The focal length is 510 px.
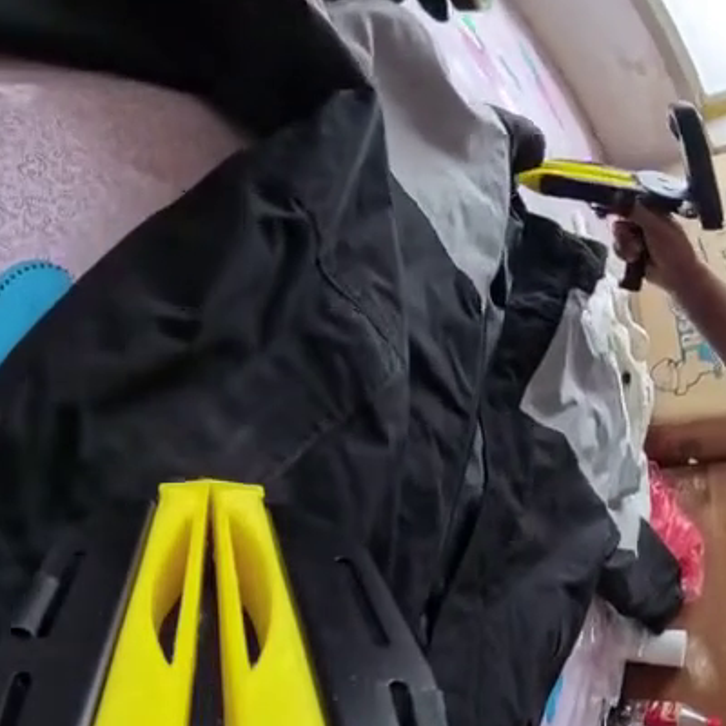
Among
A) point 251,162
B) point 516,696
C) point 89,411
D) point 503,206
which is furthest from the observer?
point 503,206

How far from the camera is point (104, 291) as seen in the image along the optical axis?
0.662 ft

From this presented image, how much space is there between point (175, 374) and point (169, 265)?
0.053 meters

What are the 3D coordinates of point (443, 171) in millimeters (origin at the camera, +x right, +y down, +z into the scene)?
(81, -177, 479)

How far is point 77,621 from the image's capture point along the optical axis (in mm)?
66

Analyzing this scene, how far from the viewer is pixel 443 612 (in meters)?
0.356

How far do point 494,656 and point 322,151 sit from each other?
1.294 feet

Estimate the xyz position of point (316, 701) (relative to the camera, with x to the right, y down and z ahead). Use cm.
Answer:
(-0.4, 4.9, 6.5)

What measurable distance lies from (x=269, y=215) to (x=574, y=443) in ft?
1.447

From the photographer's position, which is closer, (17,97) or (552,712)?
(17,97)

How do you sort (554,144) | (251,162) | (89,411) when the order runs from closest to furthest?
(89,411) < (251,162) < (554,144)

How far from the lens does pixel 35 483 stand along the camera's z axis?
0.160m

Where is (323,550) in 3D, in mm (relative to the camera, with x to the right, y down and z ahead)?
(-7, 37, 98)

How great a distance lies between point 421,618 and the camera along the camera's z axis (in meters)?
0.339

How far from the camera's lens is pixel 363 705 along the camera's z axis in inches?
2.59

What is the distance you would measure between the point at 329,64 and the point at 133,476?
0.879 feet

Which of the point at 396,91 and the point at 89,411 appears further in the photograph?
the point at 396,91

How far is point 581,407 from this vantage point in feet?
1.921

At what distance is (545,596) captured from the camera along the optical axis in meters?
0.471

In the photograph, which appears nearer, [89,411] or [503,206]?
[89,411]

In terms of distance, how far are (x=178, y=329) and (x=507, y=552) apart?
35.7 cm

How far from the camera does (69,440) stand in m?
0.173

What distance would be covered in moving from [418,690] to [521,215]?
2.047 ft
